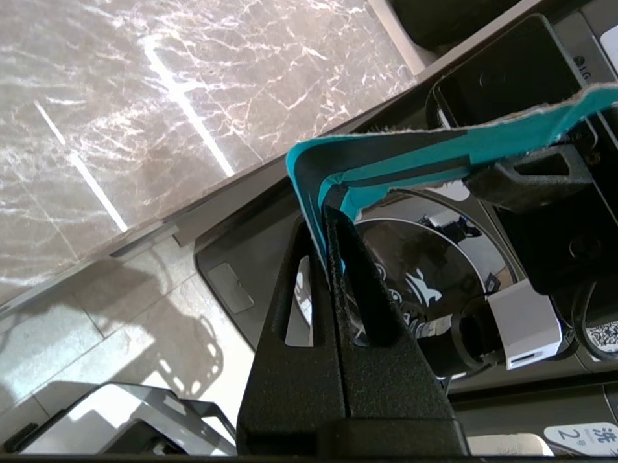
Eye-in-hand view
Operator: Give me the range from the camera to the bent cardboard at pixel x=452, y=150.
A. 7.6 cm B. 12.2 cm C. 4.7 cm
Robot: B. 12.2 cm
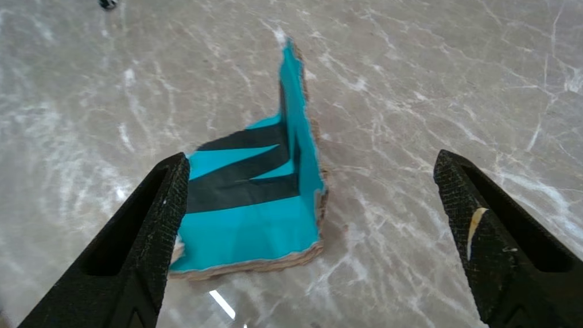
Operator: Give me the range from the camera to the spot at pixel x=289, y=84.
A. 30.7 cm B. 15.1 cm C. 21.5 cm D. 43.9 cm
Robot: B. 15.1 cm
